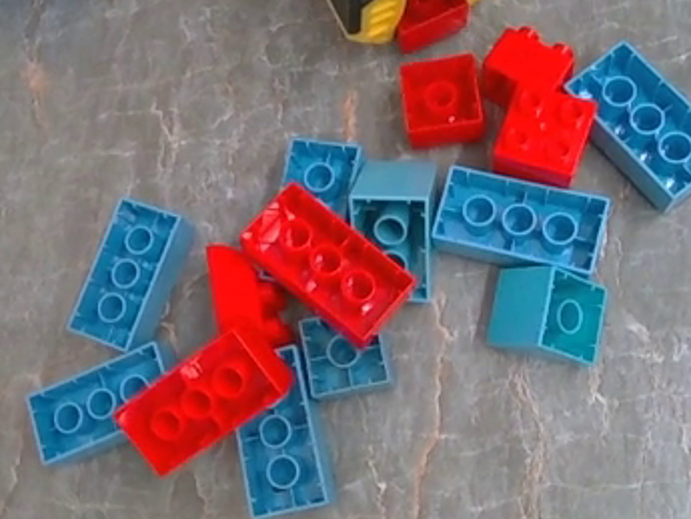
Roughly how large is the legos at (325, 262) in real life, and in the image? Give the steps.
Actual size ≈ 6.5 cm
Endpoints: (262, 212), (392, 316)
Size in pixels = sqrt((392 - 262)^2 + (316 - 212)^2) = 166 px
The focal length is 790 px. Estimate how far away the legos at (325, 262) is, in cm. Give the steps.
Distance from the camera = focal length * actual size / size in pixels = 790 * 6.5 / 166 = 30.9 cm
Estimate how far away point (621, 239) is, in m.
0.323
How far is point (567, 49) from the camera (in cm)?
31.7
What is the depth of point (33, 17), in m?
0.418
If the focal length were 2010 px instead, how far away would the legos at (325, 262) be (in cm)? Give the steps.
Distance from the camera = focal length * actual size / size in pixels = 2010 * 6.5 / 166 = 78.7 cm
